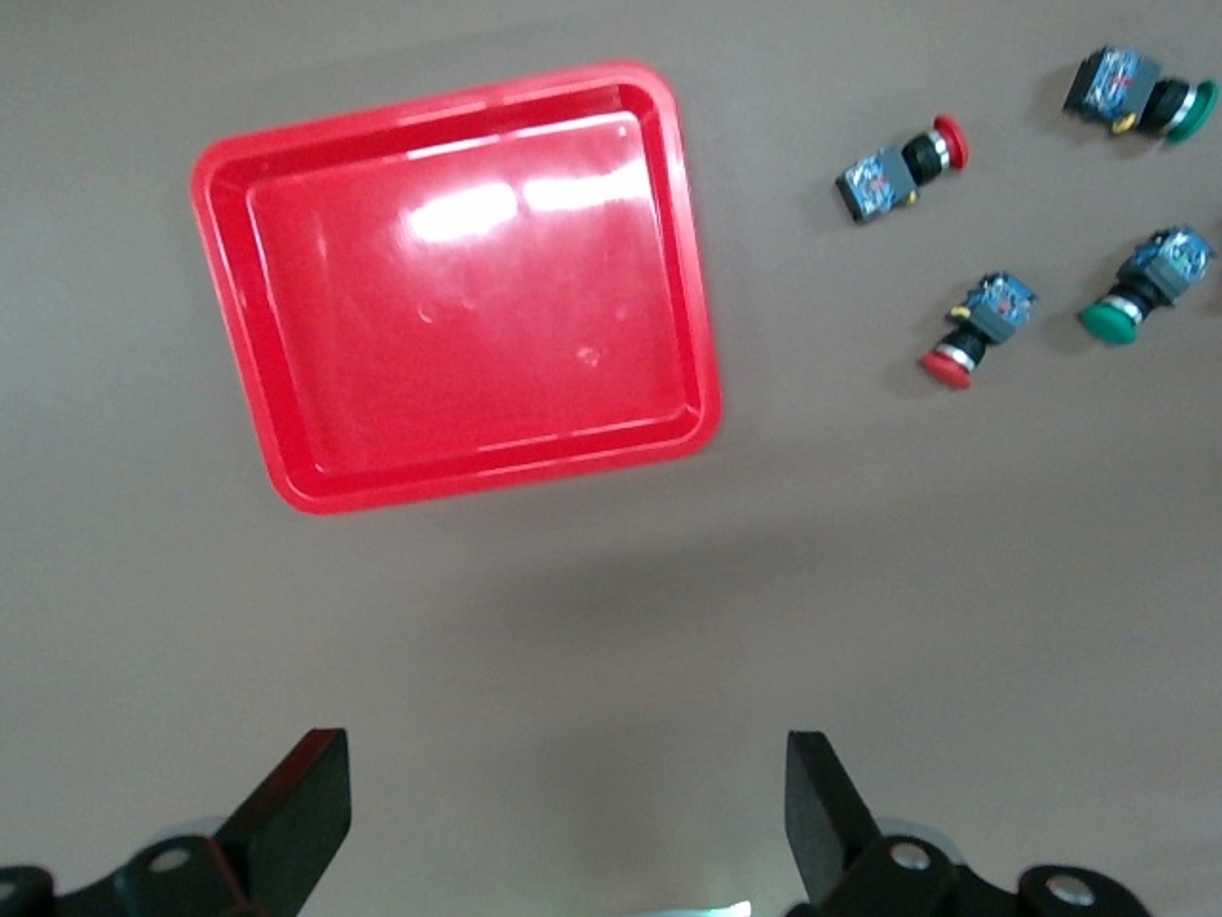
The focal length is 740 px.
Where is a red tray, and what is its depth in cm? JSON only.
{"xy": [461, 308], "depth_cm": 53.2}
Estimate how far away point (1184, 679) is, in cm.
58.3
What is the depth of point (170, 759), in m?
0.622
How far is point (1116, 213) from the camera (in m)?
0.509
